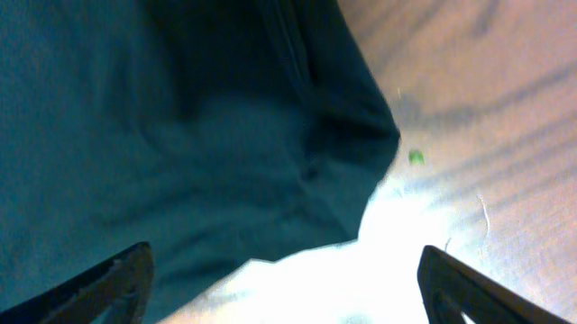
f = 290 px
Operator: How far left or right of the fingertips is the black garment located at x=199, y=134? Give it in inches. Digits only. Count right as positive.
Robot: -1.9
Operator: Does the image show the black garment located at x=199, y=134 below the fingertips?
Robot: no
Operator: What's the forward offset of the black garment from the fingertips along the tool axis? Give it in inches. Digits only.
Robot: 3.3
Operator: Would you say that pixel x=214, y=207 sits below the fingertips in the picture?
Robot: no
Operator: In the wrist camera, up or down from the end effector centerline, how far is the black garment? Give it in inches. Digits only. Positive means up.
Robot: 0.6
